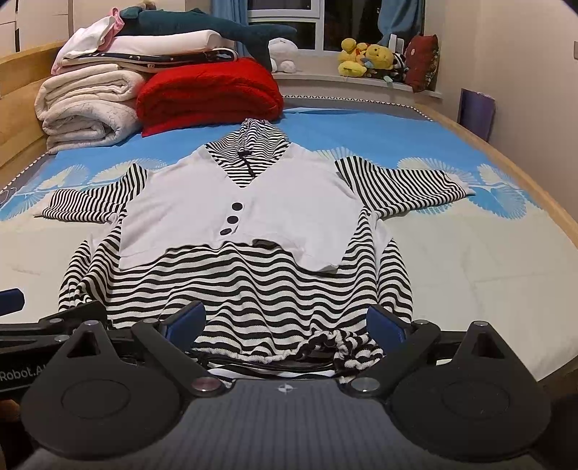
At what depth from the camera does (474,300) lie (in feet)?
1.12

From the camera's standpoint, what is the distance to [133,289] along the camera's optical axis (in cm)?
35.2

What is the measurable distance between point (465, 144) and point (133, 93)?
140.9cm

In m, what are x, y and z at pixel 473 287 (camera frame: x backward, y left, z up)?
(-0.360, -0.304, -0.073)

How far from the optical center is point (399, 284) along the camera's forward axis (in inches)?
13.35

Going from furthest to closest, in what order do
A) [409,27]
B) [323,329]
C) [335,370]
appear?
[409,27]
[323,329]
[335,370]

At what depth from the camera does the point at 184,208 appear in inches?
20.38

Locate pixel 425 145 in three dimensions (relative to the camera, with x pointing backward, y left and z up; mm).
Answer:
(-850, -504, 358)

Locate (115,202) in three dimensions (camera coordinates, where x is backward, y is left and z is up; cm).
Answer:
(-52.0, 39.2, 9.2)

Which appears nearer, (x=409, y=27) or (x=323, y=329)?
(x=323, y=329)

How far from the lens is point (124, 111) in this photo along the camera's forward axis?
857 millimetres

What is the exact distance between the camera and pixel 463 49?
1.04 metres

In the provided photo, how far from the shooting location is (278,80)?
1307 mm

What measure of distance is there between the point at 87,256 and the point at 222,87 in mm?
759

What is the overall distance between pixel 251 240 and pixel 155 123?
851 millimetres

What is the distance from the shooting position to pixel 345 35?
1757 millimetres

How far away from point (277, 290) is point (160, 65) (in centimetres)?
107.0

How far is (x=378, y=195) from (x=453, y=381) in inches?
21.07

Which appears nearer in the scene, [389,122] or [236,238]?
[236,238]

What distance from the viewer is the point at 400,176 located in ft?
2.05

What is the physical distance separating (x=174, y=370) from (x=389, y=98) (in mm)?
1693

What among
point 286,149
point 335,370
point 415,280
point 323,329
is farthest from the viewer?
point 286,149

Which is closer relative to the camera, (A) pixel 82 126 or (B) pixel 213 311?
(B) pixel 213 311
